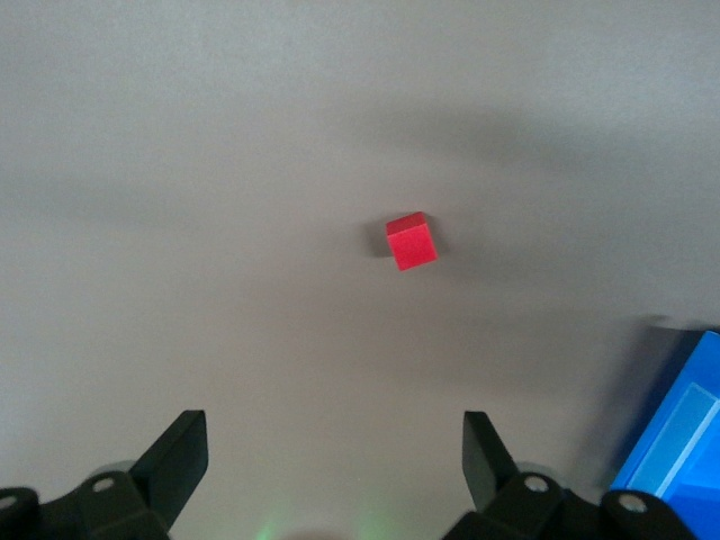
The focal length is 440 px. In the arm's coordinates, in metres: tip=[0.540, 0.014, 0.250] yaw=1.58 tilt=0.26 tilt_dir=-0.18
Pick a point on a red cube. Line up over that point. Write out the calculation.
Red cube: pixel (411, 241)
Going straight down, the gripper lands at: (364, 250)
Offset right in the image ≈ 0.040 m
Offset up in the image ≈ 0.017 m
Image right, in the arm's axes = (cos(yaw), sin(yaw)) = (cos(1.58), sin(1.58)) = (-0.009, 1.000)
Image up, in the arm's axes = (-sin(yaw), cos(yaw)) = (-1.000, -0.009)
Move = offset right × image right + offset up × image up = 0.040 × (-0.009, 1.000) + 0.017 × (-1.000, -0.009) = (-0.017, 0.040) m
Target = tip + move = (0.540, 0.014) + (-0.017, 0.040) = (0.523, 0.054) m
Length of the move = √((-0.017)² + 0.040²) = 0.043 m
Already lined up (within 0.02 m)? 0.043 ≥ 0.02, so no
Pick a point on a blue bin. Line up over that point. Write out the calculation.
Blue bin: pixel (686, 451)
Going straight down, the gripper lands at: (364, 250)
Offset right in the image ≈ 0.303 m
Offset up in the image ≈ -0.190 m
Image right, in the arm's axes = (cos(yaw), sin(yaw)) = (cos(1.58), sin(1.58)) = (-0.009, 1.000)
Image up, in the arm's axes = (-sin(yaw), cos(yaw)) = (-1.000, -0.009)
Move = offset right × image right + offset up × image up = 0.303 × (-0.009, 1.000) + (-0.190) × (-1.000, -0.009) = (0.187, 0.305) m
Target = tip + move = (0.540, 0.014) + (0.187, 0.305) = (0.727, 0.319) m
Length of the move = √(0.187² + 0.305²) = 0.358 m
Already lined up (within 0.02 m)? 0.358 ≥ 0.02, so no
